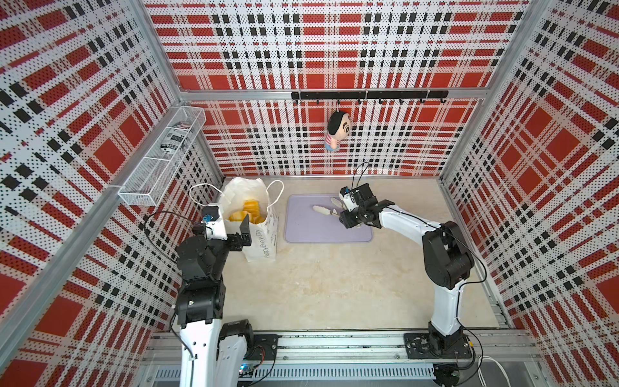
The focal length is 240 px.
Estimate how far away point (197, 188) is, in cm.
107.2
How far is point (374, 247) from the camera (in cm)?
99.3
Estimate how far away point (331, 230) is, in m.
1.027
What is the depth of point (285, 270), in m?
0.920
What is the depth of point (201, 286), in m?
0.508
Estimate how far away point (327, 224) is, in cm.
104.4
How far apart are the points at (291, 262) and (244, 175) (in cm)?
58.8
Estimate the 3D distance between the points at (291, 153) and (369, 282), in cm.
70.0
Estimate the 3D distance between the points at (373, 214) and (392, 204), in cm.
6.4
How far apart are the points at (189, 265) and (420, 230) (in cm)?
50.7
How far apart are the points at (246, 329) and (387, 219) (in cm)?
50.7
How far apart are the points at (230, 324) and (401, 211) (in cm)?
58.5
